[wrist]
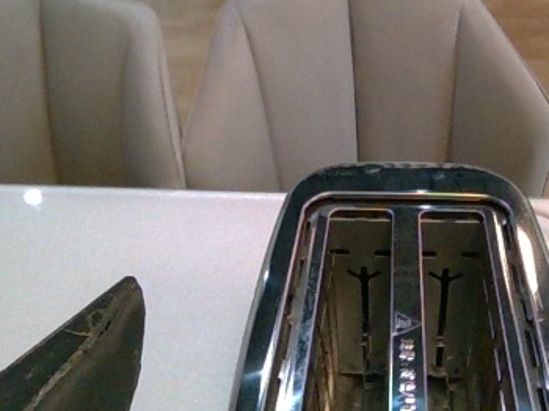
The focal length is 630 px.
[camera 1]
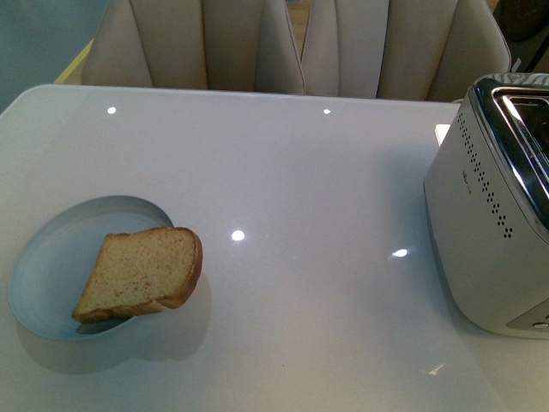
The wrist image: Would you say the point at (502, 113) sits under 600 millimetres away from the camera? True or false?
false

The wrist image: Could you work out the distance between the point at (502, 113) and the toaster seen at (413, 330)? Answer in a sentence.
The segment joining the point at (502, 113) and the toaster seen at (413, 330) has a length of 620 millimetres.

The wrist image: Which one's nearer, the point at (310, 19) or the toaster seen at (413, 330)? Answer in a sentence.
In the comparison between the point at (310, 19) and the toaster seen at (413, 330), the closer to the camera is the toaster seen at (413, 330).

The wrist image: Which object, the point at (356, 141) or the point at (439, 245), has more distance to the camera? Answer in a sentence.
Of the two, the point at (356, 141) and the point at (439, 245), the farther is the point at (356, 141).

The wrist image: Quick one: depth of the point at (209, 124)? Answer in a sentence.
The distance between the lens and the point at (209, 124) is 805 millimetres.

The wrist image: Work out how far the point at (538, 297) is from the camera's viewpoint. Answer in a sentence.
The depth of the point at (538, 297) is 304 millimetres.

